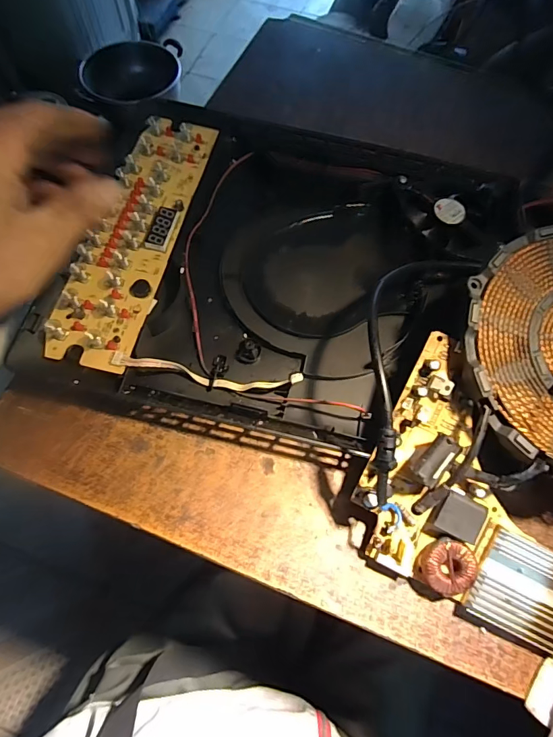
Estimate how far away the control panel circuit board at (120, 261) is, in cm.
36.3
